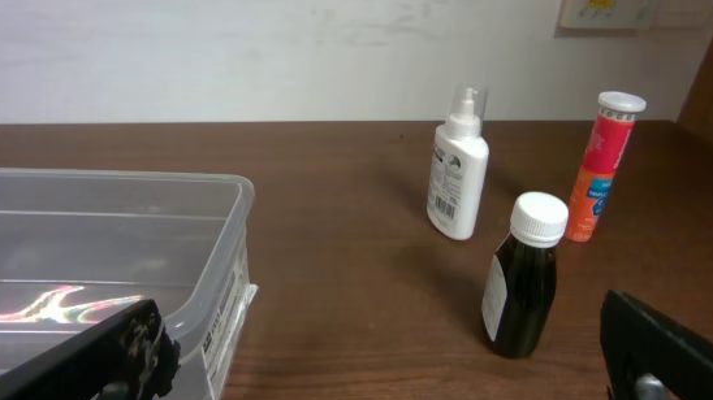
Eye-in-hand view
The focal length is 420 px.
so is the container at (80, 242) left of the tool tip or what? yes
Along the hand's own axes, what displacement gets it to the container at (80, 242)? left by 21.1 cm; down by 10.7 cm; forward by 18.5 cm
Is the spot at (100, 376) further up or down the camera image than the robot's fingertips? down
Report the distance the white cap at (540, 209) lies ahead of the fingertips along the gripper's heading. 13.7 cm
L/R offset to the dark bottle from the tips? right by 9.4 cm
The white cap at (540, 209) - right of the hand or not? yes
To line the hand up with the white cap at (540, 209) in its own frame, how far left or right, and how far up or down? right by 9.9 cm; down by 5.0 cm
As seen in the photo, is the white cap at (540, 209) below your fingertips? no
